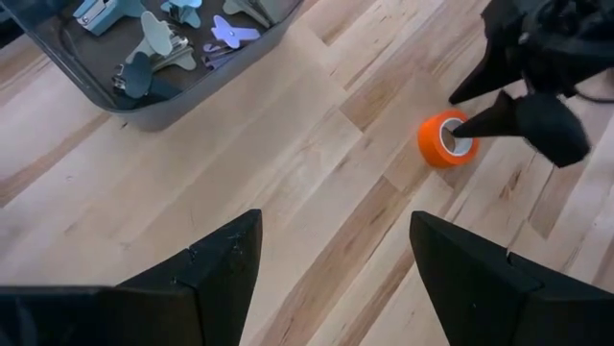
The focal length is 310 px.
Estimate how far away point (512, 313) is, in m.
0.06
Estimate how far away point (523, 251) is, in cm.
37.7
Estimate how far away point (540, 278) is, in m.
0.06
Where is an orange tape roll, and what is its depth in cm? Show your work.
Pixel: (448, 152)
Edges: (435, 117), (458, 164)
Size in pixels = √((458 − 435)² + (164 − 117)²) = 52 px
Physical size ≈ 5.8 cm
Distance = focal length × physical size ÷ size in pixels = 310 × 5.8 ÷ 52 = 34.6 cm
